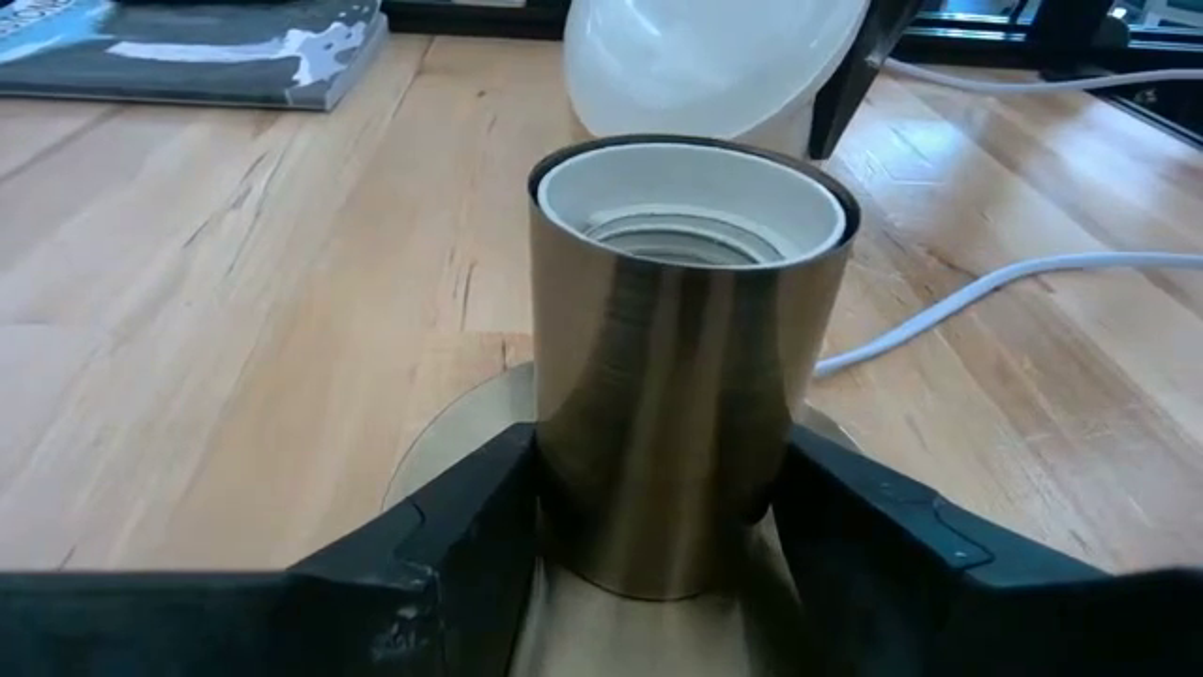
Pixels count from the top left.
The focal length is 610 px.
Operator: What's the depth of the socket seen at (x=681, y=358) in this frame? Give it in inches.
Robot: about 3 in
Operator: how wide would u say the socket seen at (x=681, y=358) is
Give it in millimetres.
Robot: about 39 mm
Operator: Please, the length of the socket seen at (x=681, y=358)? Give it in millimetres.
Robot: about 81 mm
